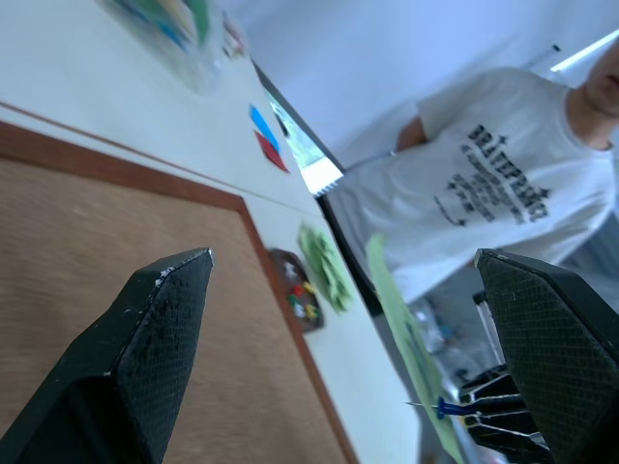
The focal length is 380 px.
Range to the surface at (x=466, y=93)? (Unit: mm) Number only. 898
Range to the surface at (x=330, y=376)? (Unit: mm) Number only. 387
Range to the surface at (x=533, y=175)? (Unit: mm) Number only. 846
Range to the surface at (x=309, y=330)? (Unit: mm) Number only. 375
Range to the surface at (x=438, y=261)? (Unit: mm) Number only. 892
Range to the surface at (x=62, y=263)? (Unit: mm) Number only. 158
What's the camera's distance to the surface at (x=204, y=250)? (Unit: mm) Number only. 103
distance the surface at (x=330, y=376) and the surface at (x=62, y=263)
(Unit: mm) Number only. 292
